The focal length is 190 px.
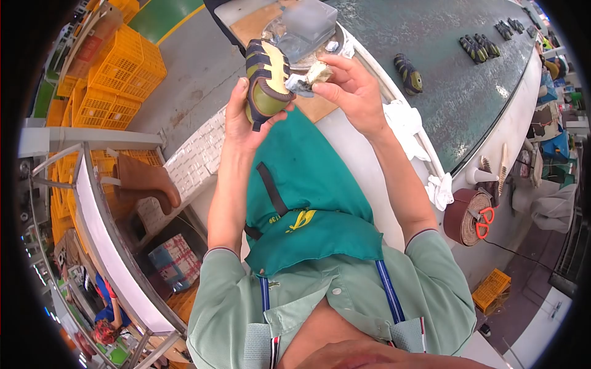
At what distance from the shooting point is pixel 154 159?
1072 millimetres

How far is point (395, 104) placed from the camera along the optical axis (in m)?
0.47

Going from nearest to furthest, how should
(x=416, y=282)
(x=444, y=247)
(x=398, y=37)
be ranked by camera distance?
(x=416, y=282) → (x=444, y=247) → (x=398, y=37)

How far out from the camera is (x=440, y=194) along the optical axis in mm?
498

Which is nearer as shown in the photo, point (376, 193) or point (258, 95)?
point (258, 95)

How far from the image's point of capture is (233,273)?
25.2cm

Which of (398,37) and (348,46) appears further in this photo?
(398,37)

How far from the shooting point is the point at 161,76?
3.142 ft

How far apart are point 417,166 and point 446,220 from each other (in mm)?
234

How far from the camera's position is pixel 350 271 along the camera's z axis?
23.7cm

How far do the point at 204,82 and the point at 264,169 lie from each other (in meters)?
1.17

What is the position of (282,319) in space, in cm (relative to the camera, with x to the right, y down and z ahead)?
(-2.4, 13.3, 14.5)

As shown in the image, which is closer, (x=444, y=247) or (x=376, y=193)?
(x=444, y=247)

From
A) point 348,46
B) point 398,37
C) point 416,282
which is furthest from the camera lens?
point 398,37

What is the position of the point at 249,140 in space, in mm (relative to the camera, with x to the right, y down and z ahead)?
(-92, -64, 279)

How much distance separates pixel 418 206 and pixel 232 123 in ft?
1.10

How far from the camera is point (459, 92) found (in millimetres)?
517

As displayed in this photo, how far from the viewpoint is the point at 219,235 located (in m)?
0.31

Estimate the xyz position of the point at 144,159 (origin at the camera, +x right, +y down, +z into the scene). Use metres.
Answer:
(-1.156, -0.156, 0.953)

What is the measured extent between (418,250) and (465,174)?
49.5 cm

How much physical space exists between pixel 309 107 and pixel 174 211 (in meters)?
1.07

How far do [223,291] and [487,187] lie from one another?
827 mm

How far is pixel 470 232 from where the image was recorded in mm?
431
